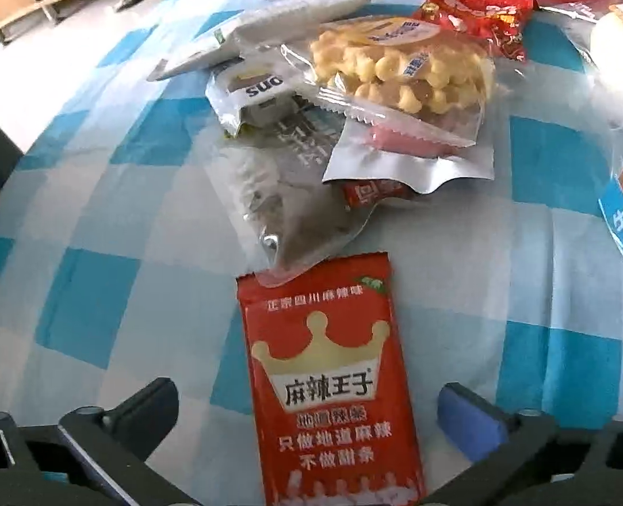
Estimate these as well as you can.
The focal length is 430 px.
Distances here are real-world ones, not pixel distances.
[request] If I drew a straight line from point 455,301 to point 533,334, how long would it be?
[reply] around 3.5 cm
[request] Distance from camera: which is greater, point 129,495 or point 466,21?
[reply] point 466,21
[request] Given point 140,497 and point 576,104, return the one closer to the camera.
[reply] point 140,497
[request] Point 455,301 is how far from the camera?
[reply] around 16.3 cm
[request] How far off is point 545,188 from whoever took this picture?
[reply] around 17.8 cm
